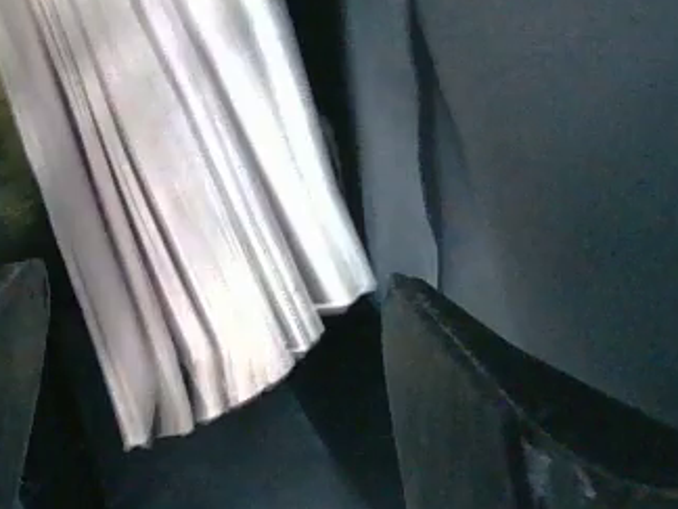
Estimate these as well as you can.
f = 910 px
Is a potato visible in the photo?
No, none is visible.

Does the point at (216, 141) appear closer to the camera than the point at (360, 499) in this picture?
yes

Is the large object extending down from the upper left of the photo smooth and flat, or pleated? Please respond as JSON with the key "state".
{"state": "pleated"}

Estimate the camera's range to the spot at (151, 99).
14.8 cm

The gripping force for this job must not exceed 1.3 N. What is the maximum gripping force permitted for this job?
The maximum permitted gripping force is 1.3 N.

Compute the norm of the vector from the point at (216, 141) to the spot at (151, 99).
1.4 cm

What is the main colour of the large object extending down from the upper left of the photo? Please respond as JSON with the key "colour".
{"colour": "white"}

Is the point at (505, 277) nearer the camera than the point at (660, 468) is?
no

